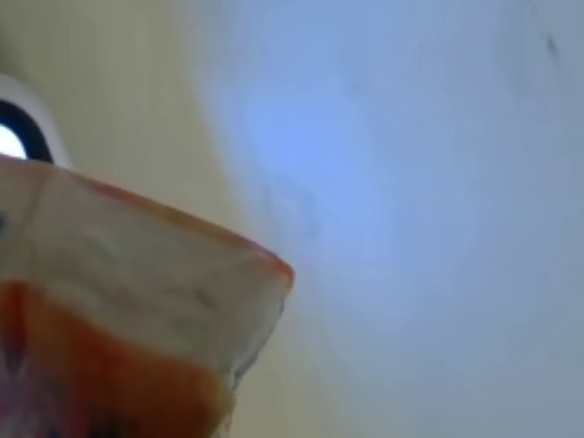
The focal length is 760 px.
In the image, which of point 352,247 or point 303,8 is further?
point 352,247

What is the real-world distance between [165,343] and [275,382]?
0.184 metres

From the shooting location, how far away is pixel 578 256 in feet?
0.674

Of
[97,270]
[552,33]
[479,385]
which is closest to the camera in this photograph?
[97,270]

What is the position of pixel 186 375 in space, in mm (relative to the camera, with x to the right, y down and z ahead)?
(-10, 15, 73)

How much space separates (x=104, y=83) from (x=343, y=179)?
7.8cm

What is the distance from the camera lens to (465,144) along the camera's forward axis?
0.657ft

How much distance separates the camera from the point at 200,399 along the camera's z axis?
7.4 cm

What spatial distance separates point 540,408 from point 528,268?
0.043 metres

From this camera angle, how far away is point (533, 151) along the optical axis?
0.647ft

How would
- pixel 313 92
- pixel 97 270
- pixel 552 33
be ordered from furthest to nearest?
pixel 313 92
pixel 552 33
pixel 97 270

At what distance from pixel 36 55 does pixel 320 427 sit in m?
0.151

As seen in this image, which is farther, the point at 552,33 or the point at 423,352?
the point at 423,352

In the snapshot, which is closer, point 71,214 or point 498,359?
point 71,214

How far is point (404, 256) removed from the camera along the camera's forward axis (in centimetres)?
21.9

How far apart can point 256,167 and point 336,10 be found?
0.165 feet

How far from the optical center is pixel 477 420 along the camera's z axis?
23.5 cm

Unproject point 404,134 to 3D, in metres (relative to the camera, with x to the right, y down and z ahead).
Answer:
(0.027, -0.022, 0.204)

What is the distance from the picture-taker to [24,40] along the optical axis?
0.230 m

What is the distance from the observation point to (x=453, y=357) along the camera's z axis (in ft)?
0.748

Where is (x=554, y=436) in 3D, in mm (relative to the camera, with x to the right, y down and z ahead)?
(69, 59, 230)

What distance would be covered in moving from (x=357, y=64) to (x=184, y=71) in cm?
5.0

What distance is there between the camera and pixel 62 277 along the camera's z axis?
0.077 m
